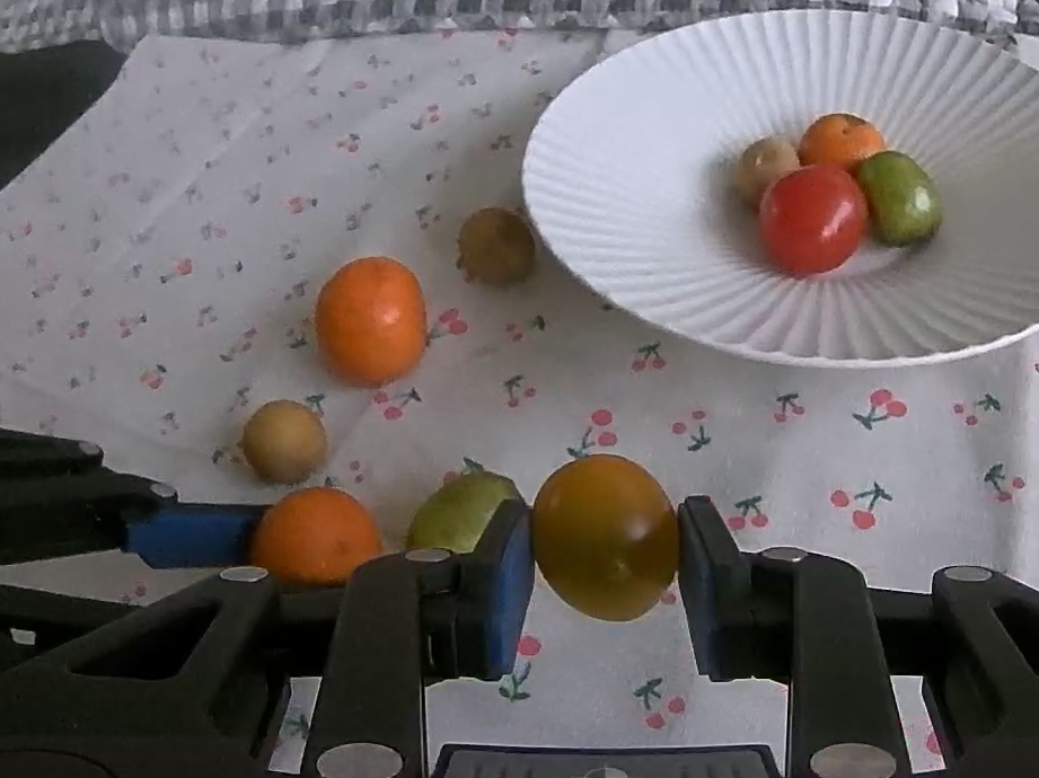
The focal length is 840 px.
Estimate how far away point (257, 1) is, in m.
0.52
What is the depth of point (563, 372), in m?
0.28
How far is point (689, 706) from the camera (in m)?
0.19
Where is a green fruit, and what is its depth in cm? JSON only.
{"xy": [898, 191], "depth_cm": 27.6}
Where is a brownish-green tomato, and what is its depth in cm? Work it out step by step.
Pixel: (604, 521)
Edges: (605, 454), (605, 619)
Apparent size = 619 - 454 = 165 px
True size ~ 2.7 cm
Depth = focal length * true size / apparent size = 840 * 2.7 / 165 = 13.7 cm
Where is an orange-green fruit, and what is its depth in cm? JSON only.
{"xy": [315, 536], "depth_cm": 20.4}
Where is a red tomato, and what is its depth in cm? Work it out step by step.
Pixel: (810, 215)
Edges: (761, 237), (865, 202)
Apparent size = sqrt((865 - 761)**2 + (237 - 202)**2) = 110 px
True size ~ 3.7 cm
Depth = focal length * true size / apparent size = 840 * 3.7 / 110 = 28.3 cm
